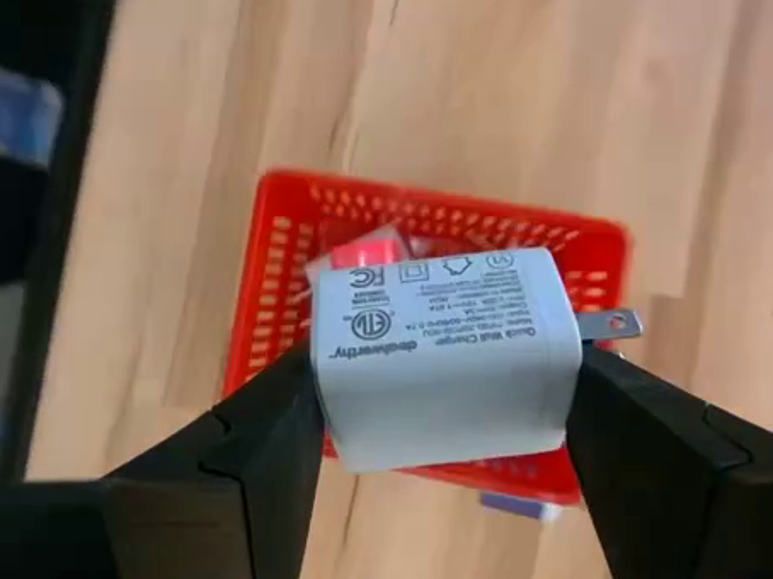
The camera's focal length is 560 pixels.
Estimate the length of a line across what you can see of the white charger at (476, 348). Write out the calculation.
Actual size: about 3.9 cm
Endpoints: (465, 256), (489, 457)
Size in pixels = sqrt((489 - 465)^2 + (457 - 256)^2) = 202 px
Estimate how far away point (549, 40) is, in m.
0.28
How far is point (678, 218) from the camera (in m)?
0.27
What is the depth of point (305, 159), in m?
0.30
